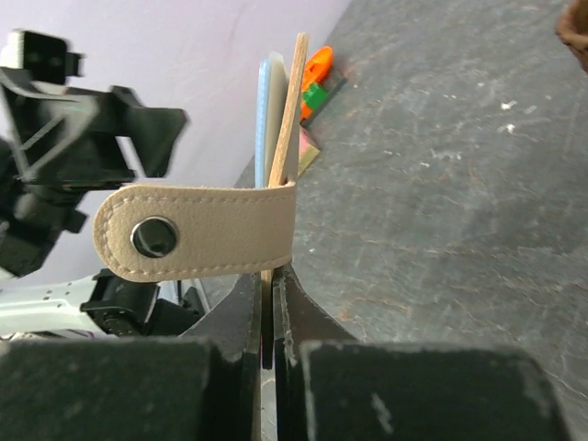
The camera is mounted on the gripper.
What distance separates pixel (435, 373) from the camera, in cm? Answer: about 3.3 cm
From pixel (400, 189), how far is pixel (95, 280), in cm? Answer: about 38.5 cm
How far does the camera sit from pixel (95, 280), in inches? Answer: about 19.3 in
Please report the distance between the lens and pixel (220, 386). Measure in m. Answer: about 0.040 m
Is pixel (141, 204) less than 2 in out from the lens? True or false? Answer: false
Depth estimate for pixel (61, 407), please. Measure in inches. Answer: about 1.2 in
